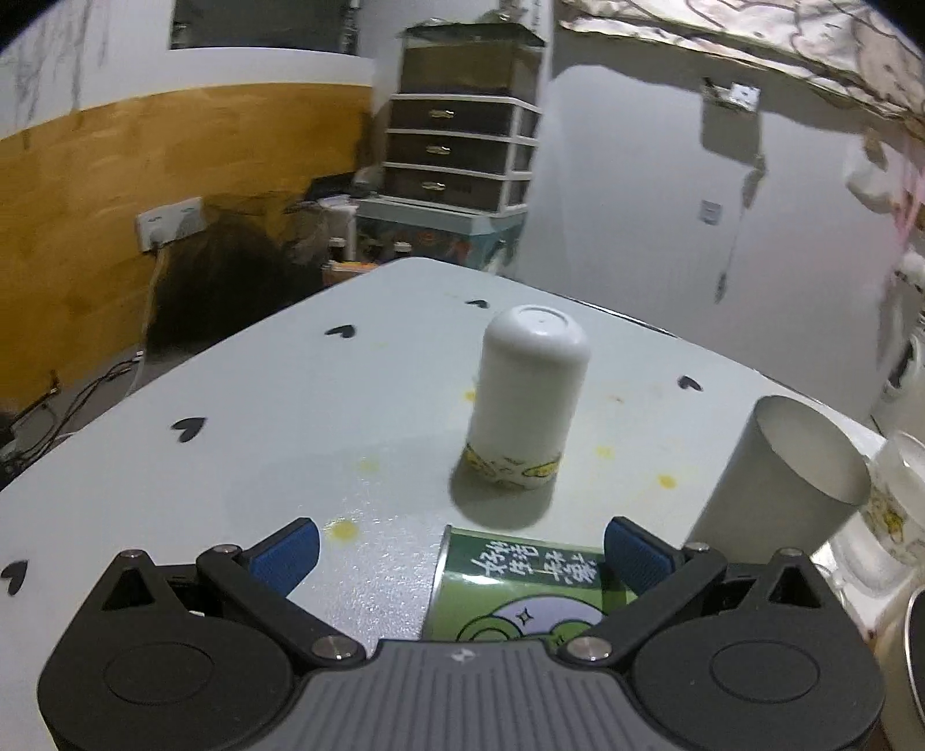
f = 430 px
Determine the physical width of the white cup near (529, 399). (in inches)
2.3 in.

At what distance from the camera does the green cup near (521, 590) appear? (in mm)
135 mm.

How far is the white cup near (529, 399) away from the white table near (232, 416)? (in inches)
8.7 in.

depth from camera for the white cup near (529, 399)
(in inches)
9.3 in.

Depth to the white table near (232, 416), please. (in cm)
29.8 cm.

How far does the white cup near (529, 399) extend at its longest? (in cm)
11.0 cm.

